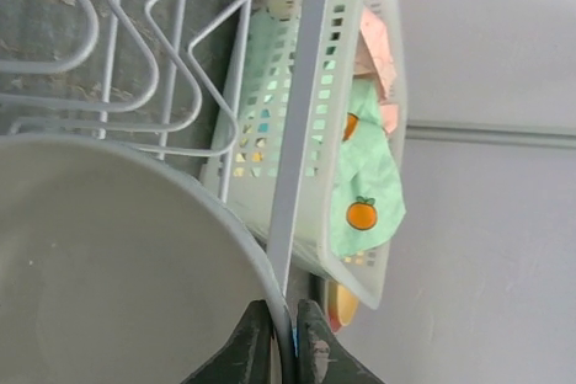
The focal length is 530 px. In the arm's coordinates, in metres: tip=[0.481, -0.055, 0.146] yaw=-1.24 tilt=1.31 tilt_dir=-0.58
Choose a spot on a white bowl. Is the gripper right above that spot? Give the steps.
White bowl: at (52, 275)
Spot straight below the gripper: (159, 292)
Error right in the image ≈ -0.007 m
Error up in the image ≈ 0.004 m
Image right, in the arm's axes = (cos(yaw), sin(yaw)) = (cos(-1.24), sin(-1.24)) = (0.325, -0.946)
Image up, in the arm's axes = (-sin(yaw), cos(yaw)) = (0.946, 0.325)
Move = error right * image right + error up * image up = -0.007 * (0.325, -0.946) + 0.004 * (0.946, 0.325) = (0.002, 0.008) m
New position = tip + move = (0.481, -0.055) + (0.002, 0.008) = (0.483, -0.047) m
Distance to move = sqrt(0.002^2 + 0.008^2) = 0.008 m
Lined up (within 0.02 m)? 0.008 < 0.02, so yes
